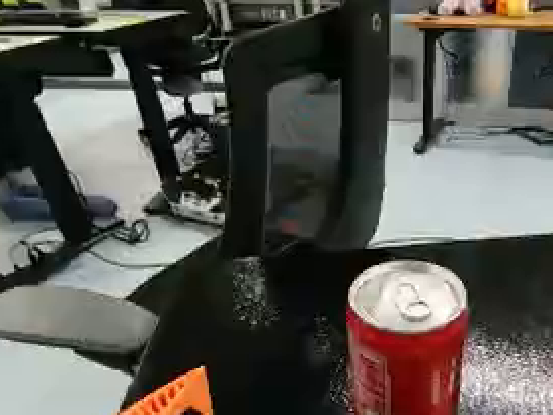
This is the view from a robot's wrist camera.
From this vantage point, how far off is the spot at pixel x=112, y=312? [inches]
28 inches or so.

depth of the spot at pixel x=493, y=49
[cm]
Looks like 284 centimeters.

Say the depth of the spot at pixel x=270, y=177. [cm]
It's roughly 57 centimeters from the lens.

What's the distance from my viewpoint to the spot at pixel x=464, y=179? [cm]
Close to 246 centimeters.

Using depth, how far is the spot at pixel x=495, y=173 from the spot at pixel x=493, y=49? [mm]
About 851 millimeters apart.

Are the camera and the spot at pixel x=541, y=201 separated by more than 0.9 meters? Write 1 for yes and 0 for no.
1

